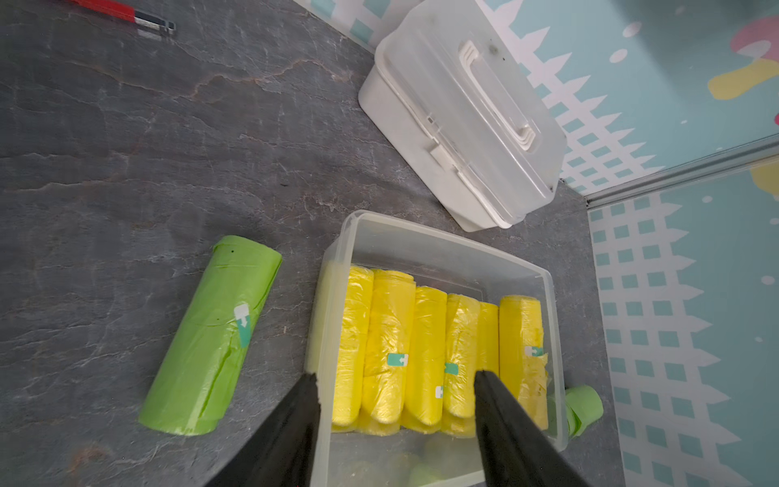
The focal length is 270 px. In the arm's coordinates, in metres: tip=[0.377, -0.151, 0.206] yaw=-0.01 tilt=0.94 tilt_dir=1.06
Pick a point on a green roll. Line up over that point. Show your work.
Green roll: at (193, 388)
Spot straight below the gripper: (276, 355)
Gap right in the image ≈ -0.059 m
Gap up in the image ≈ -0.014 m
Image right, in the arm's axes = (cos(yaw), sin(yaw)) = (cos(-0.01), sin(-0.01)) = (1.000, -0.010)
Image up, in the arm's axes = (-sin(yaw), cos(yaw)) = (0.010, 1.000)
Move = gap right × image right + gap up × image up = -0.059 × (1.000, -0.010) + (-0.014) × (0.010, 1.000) = (-0.059, -0.013) m
New position = tip + move = (0.377, -0.151) + (-0.059, -0.013) = (0.318, -0.164) m
Length of the move = √((-0.059)² + (-0.013)²) = 0.060 m
Already lined up (within 0.02 m)? 0.060 ≥ 0.02, so no
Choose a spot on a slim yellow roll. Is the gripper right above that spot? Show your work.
Slim yellow roll: at (393, 286)
Spot straight below the gripper: (276, 355)
Gap right in the image ≈ 0.093 m
Gap up in the image ≈ 0.059 m
Image right, in the arm's axes = (cos(yaw), sin(yaw)) = (cos(-0.01), sin(-0.01)) = (1.000, -0.010)
Image up, in the arm's axes = (-sin(yaw), cos(yaw)) = (0.010, 1.000)
Move = gap right × image right + gap up × image up = 0.093 × (1.000, -0.010) + 0.059 × (0.010, 1.000) = (0.094, 0.058) m
New position = tip + move = (0.377, -0.151) + (0.094, 0.058) = (0.471, -0.093) m
Length of the move = √(0.094² + 0.058²) = 0.110 m
Lined up (within 0.02 m)? 0.110 ≥ 0.02, so no
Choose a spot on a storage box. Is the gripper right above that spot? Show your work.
Storage box: at (452, 264)
Spot straight below the gripper: (276, 355)
Gap right in the image ≈ 0.193 m
Gap up in the image ≈ 0.095 m
Image right, in the arm's axes = (cos(yaw), sin(yaw)) = (cos(-0.01), sin(-0.01)) = (1.000, -0.010)
Image up, in the arm's axes = (-sin(yaw), cos(yaw)) = (0.010, 1.000)
Move = gap right × image right + gap up × image up = 0.193 × (1.000, -0.010) + 0.095 × (0.010, 1.000) = (0.194, 0.093) m
New position = tip + move = (0.377, -0.151) + (0.194, 0.093) = (0.571, -0.058) m
Length of the move = √(0.194² + 0.093²) = 0.215 m
Lined up (within 0.02 m)? 0.215 ≥ 0.02, so no
